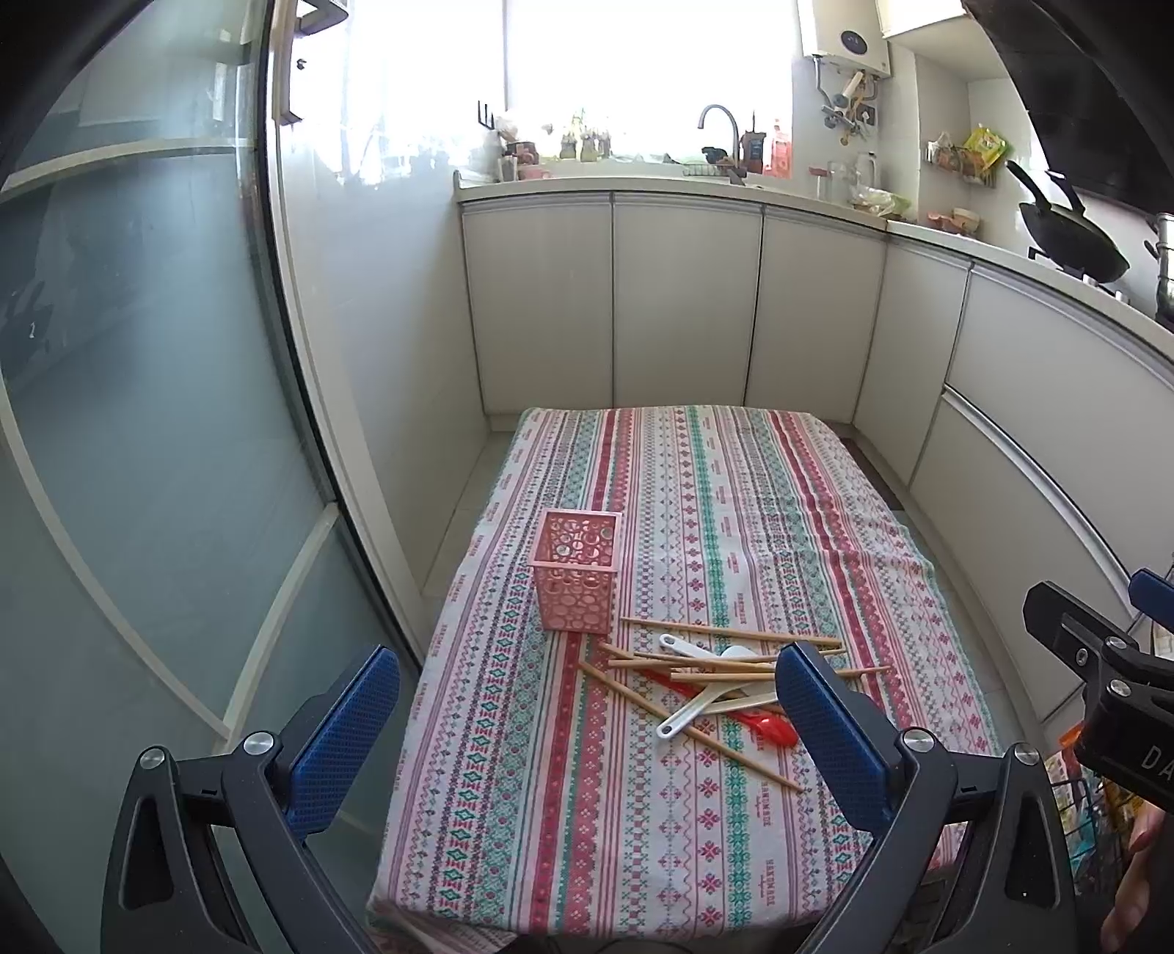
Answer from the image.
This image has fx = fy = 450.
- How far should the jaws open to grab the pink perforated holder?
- 7.3cm wide.
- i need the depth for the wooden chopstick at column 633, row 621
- Looks like 46.1cm.
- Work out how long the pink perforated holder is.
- My estimate is 12.0cm.
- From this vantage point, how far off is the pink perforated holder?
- Around 45.7cm.
